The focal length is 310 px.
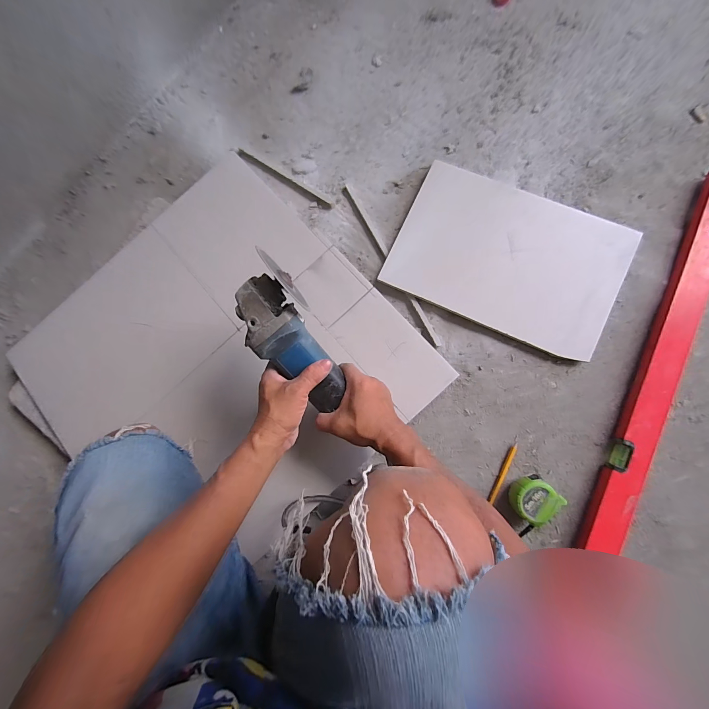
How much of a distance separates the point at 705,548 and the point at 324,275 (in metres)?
0.724

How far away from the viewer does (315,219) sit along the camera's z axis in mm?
601

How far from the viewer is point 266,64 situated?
643 mm

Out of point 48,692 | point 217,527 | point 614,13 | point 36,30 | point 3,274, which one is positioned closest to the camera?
point 48,692

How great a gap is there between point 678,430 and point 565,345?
20.4 cm

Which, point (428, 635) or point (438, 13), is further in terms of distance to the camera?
point (438, 13)

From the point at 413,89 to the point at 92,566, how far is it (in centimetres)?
87.6

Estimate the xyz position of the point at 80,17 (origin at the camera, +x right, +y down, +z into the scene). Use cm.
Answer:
(-44.7, -54.9, 50.9)

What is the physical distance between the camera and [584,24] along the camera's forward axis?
572 millimetres

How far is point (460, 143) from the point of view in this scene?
0.583 m

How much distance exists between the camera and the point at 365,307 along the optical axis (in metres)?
0.534

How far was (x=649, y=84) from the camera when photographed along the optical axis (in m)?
0.549

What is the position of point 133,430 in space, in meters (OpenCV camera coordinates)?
(-0.292, 0.100, 0.413)

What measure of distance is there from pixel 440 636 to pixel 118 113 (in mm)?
938

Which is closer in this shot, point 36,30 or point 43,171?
point 36,30

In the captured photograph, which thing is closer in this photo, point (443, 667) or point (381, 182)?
point (443, 667)

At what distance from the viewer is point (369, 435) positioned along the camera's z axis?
40.2 centimetres

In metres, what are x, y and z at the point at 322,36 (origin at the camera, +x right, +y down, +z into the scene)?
(-0.064, -0.645, 0.634)

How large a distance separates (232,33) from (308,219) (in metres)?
0.456

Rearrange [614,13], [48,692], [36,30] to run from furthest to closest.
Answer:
[614,13] > [36,30] > [48,692]

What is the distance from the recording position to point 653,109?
0.543 meters

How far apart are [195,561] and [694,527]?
27.01 inches

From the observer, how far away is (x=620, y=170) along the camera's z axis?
0.541m
